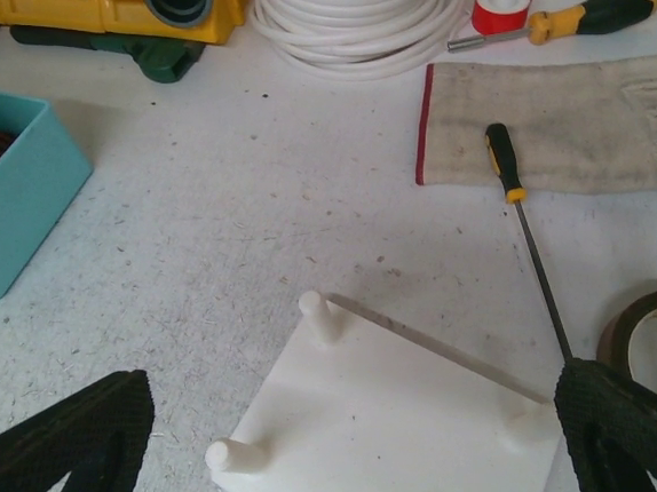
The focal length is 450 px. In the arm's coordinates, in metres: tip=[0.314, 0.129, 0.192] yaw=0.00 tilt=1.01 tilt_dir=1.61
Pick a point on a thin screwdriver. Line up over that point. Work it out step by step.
Thin screwdriver: at (500, 149)
Spot straight below the gripper: (369, 455)
Error right in the image ≈ 0.099 m
Error up in the image ≈ 0.192 m
Image right, in the arm's axes = (cos(yaw), sin(yaw)) = (cos(0.00), sin(0.00)) = (1.000, 0.000)
Image up, in the arm's axes = (-sin(yaw), cos(yaw)) = (0.000, 1.000)
Move = error right * image right + error up * image up = 0.099 * (1.000, 0.000) + 0.192 * (0.000, 1.000) = (0.099, 0.192) m
Target = tip + move = (0.314, 0.129) + (0.099, 0.192) = (0.413, 0.321) m
Length of the move = sqrt(0.099^2 + 0.192^2) = 0.216 m
Lined up before moving (within 0.02 m)? 0.216 >= 0.02, so no
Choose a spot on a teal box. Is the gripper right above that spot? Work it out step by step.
Teal box: at (30, 187)
Spot straight below the gripper: (369, 455)
Error right in the image ≈ -0.237 m
Error up in the image ≈ 0.168 m
Image right, in the arm's axes = (cos(yaw), sin(yaw)) = (cos(0.00), sin(0.00)) = (1.000, 0.000)
Image up, in the arm's axes = (-sin(yaw), cos(yaw)) = (0.000, 1.000)
Move = error right * image right + error up * image up = -0.237 * (1.000, 0.000) + 0.168 * (0.000, 1.000) = (-0.237, 0.168) m
Target = tip + move = (0.314, 0.129) + (-0.237, 0.168) = (0.077, 0.297) m
Length of the move = sqrt((-0.237)^2 + 0.168^2) = 0.291 m
Lined up (within 0.02 m)? 0.291 >= 0.02, so no
